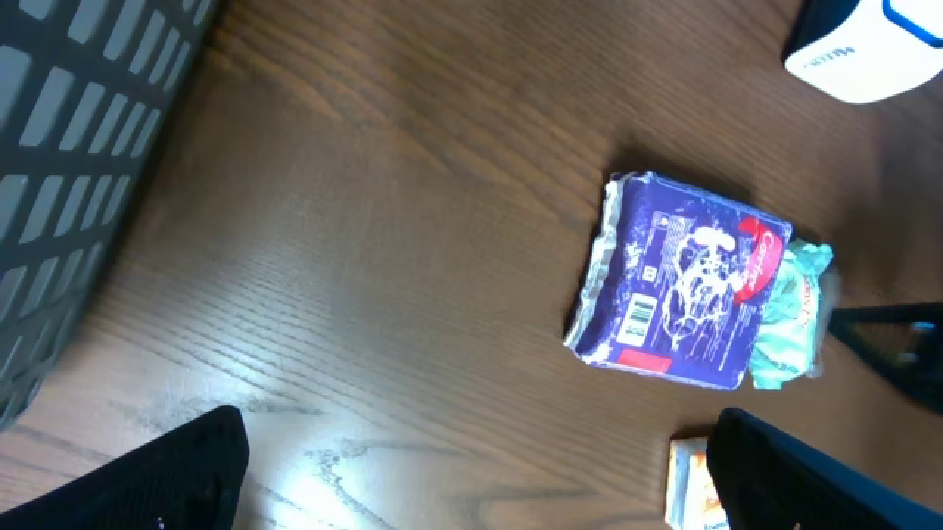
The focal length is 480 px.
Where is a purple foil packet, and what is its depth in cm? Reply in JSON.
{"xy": [685, 258], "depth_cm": 30.1}
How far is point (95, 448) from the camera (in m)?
0.294
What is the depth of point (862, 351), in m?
0.331
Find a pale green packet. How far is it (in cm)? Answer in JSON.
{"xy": [797, 311], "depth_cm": 35.0}
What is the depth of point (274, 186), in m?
0.298
